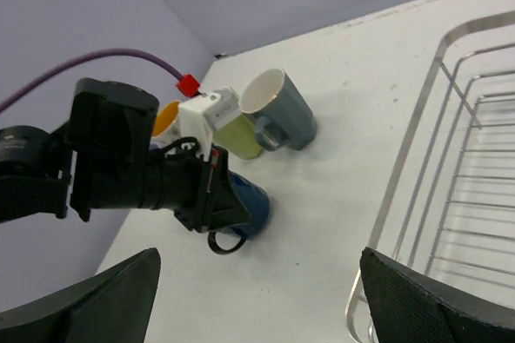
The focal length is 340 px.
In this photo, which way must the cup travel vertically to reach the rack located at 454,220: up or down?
down

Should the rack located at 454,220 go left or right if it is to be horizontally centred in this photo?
left

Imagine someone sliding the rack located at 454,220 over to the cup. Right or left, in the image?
left

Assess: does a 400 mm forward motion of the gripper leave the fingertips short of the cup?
no

